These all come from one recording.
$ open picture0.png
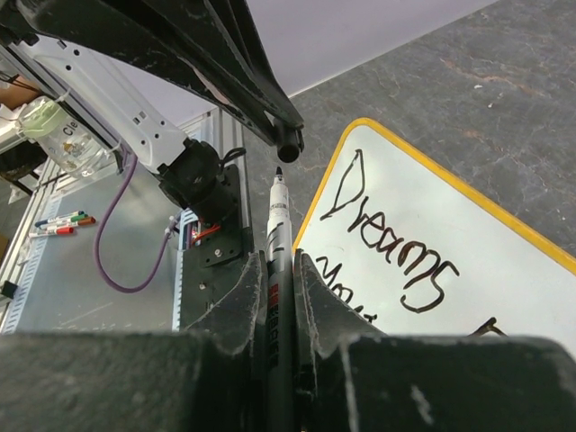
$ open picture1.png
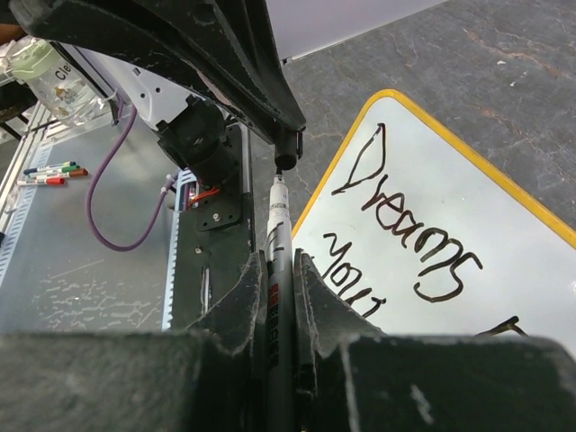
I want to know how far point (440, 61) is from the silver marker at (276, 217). Around 52.8 centimetres
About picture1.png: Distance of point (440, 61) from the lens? Around 57.7 centimetres
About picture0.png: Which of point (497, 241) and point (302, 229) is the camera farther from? Point (302, 229)
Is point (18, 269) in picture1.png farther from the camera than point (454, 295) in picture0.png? Yes
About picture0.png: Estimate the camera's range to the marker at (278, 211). Around 16.4 centimetres
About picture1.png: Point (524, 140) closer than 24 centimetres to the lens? No
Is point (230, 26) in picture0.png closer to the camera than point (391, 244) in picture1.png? Yes
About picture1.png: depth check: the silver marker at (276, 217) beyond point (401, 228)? No
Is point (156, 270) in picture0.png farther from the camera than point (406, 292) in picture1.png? Yes
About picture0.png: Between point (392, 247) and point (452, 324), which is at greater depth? Point (392, 247)
